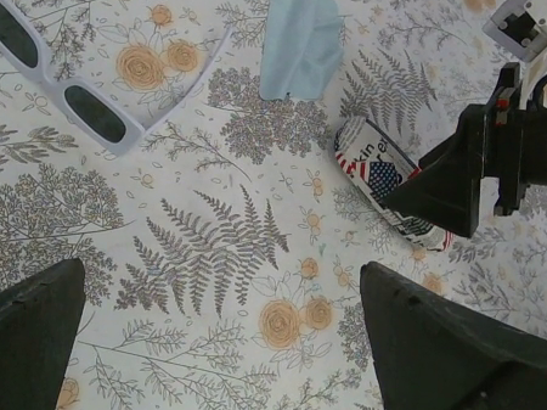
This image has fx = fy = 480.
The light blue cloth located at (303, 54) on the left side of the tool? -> No.
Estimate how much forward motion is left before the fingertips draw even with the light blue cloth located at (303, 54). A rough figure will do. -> It's 33 cm.
